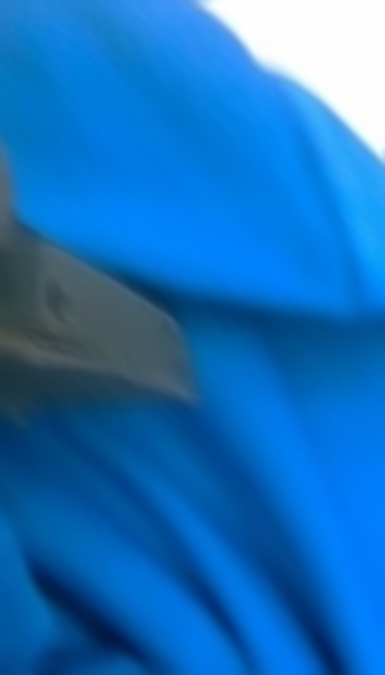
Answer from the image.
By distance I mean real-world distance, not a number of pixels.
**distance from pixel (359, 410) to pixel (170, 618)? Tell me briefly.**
I get 1.7 inches.

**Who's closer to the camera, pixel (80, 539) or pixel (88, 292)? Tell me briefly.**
The closer one is pixel (88, 292).

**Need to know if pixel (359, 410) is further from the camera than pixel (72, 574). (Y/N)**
Y.

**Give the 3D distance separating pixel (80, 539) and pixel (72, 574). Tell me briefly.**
Just about 0.2 inches.

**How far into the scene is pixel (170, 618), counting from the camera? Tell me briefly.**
Close to 4.4 inches.

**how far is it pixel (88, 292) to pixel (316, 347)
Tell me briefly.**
~2.1 inches

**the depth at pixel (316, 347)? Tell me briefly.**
About 4.9 inches from the camera.

